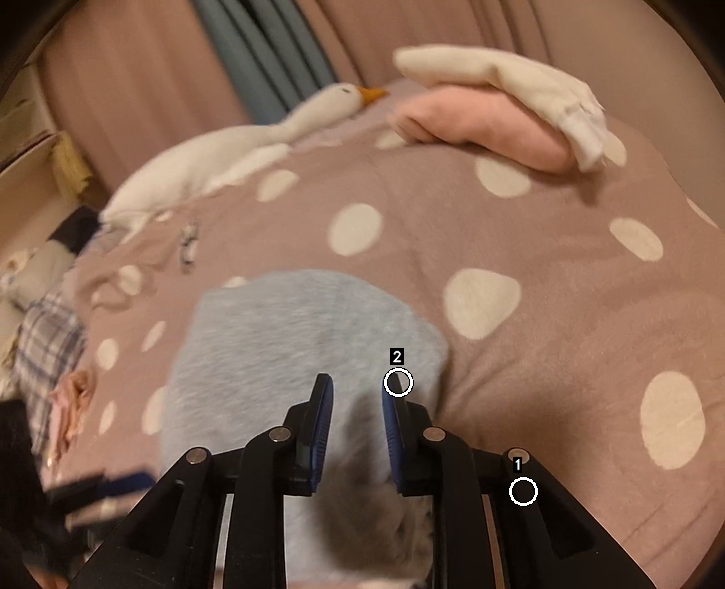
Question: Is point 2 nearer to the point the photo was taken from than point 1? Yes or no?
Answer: No.

